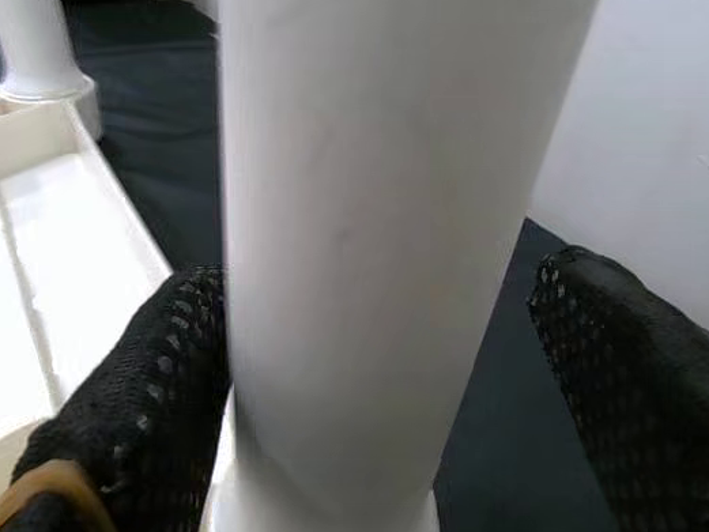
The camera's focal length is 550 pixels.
Which sits further from the lens, pixel (585, 188) or pixel (283, 363)? -> pixel (585, 188)
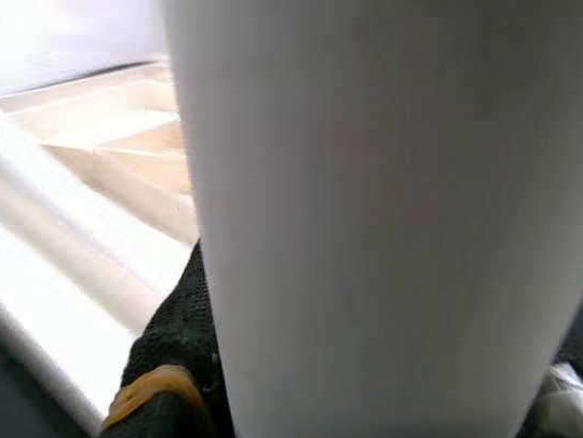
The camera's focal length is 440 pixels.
Which sits further from the lens, pixel (547, 161) or pixel (32, 326)? -> pixel (32, 326)
